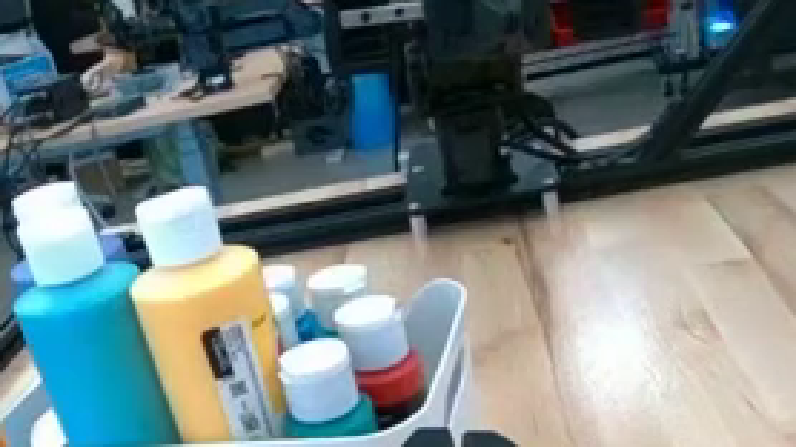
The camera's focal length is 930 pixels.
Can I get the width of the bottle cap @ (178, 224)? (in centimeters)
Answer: 2.6cm
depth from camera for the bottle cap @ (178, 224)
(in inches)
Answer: 13.0in
